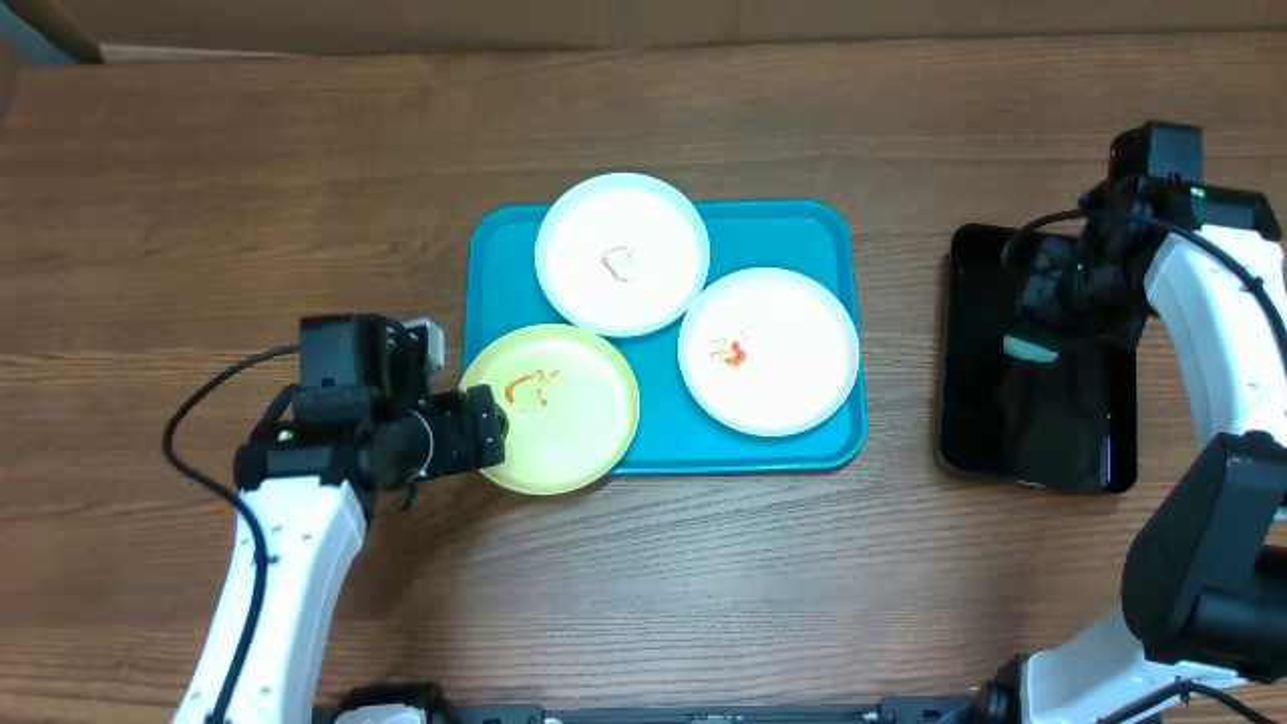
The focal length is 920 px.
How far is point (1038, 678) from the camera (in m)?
0.659
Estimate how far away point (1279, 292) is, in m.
0.530
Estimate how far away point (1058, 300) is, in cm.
75.9
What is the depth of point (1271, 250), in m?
0.553
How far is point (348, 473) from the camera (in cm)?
54.8
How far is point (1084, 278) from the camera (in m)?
0.717
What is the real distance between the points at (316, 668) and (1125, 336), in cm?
65.5
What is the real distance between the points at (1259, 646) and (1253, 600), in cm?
2.5
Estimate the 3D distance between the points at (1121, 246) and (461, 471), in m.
0.507
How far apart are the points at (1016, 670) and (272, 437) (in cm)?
56.0
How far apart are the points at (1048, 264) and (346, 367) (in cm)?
56.4
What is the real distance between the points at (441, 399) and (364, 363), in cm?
10.1
